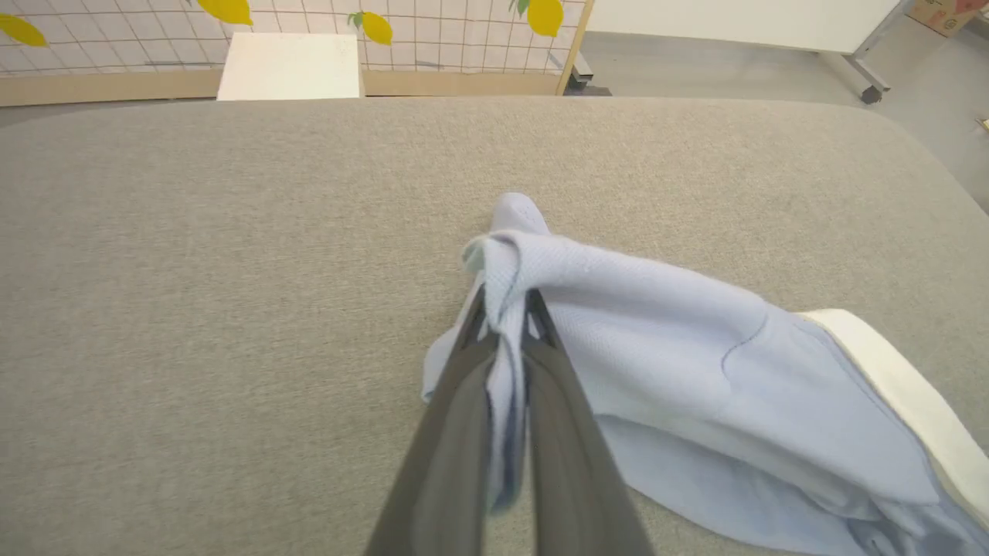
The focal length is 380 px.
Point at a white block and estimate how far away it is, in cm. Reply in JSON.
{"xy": [290, 65], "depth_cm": 65.4}
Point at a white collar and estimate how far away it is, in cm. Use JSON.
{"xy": [904, 394], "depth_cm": 18.2}
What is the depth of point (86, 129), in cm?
27.1
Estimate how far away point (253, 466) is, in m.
0.178
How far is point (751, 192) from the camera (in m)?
0.337
